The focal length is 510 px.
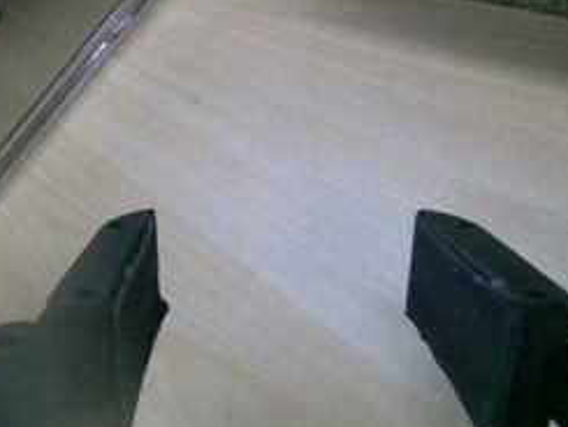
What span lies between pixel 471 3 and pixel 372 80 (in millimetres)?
42

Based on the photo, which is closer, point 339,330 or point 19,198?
point 339,330

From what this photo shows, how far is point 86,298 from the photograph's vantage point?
0.231 ft

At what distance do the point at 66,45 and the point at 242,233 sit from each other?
0.18 metres

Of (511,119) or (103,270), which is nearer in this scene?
(103,270)

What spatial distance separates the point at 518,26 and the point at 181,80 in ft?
0.43

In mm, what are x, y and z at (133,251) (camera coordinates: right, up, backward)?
(-26, -7, -85)

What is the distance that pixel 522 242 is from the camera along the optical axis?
0.14 m

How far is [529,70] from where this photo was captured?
15.8 centimetres

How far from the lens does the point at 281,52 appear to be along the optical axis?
20.3 centimetres

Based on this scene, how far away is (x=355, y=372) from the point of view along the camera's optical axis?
0.14 m

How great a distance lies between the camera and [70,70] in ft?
0.81

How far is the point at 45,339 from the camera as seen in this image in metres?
0.07

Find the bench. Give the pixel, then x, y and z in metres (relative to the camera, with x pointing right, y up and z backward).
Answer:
(399,133), at (0.037, 0.026, -0.166)

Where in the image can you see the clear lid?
(5, 66)

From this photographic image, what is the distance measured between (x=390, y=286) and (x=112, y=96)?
163 mm

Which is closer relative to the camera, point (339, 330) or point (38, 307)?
point (339, 330)

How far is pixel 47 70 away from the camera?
0.870 ft

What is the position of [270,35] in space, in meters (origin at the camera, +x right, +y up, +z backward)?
(-0.006, 0.074, -0.210)
